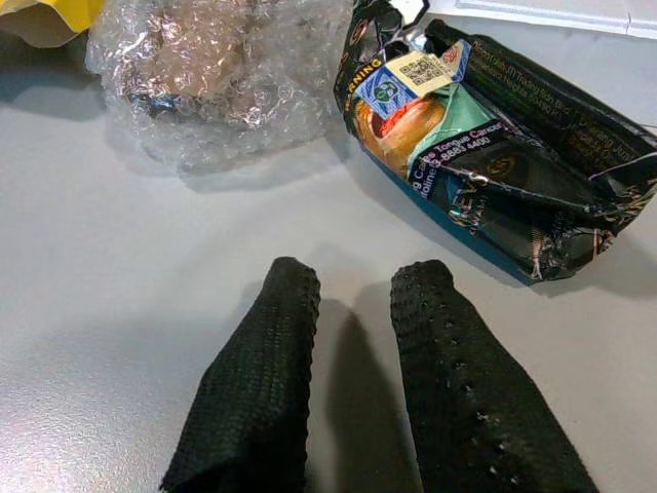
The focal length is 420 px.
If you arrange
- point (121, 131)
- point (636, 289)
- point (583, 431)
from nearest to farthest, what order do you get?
1. point (583, 431)
2. point (636, 289)
3. point (121, 131)

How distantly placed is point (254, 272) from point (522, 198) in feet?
0.24

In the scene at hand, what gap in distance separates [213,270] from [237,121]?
0.05 metres

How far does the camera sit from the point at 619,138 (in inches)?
3.81

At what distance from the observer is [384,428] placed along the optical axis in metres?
0.09

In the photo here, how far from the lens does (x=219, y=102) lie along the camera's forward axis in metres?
0.12

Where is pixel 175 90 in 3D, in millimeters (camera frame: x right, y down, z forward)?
(-45, -45, 123)

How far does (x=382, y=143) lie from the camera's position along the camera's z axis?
125 mm

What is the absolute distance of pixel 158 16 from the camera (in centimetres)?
12.7

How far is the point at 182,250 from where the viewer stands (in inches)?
4.54

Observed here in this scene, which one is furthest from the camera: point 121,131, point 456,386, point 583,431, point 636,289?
point 121,131

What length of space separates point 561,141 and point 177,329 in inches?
4.28

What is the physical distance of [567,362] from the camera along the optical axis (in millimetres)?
97

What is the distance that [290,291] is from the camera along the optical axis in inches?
3.67

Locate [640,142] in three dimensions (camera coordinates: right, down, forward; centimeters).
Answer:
(7.2, -2.3, 9.4)

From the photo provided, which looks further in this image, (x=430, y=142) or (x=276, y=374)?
(x=430, y=142)

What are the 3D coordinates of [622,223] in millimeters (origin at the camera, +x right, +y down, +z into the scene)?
(74, -5, 102)

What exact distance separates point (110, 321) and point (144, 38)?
0.09 metres

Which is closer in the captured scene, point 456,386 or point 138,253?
point 456,386

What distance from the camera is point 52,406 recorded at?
0.09 meters

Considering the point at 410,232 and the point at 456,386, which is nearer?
the point at 456,386

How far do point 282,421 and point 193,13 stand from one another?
0.12 metres
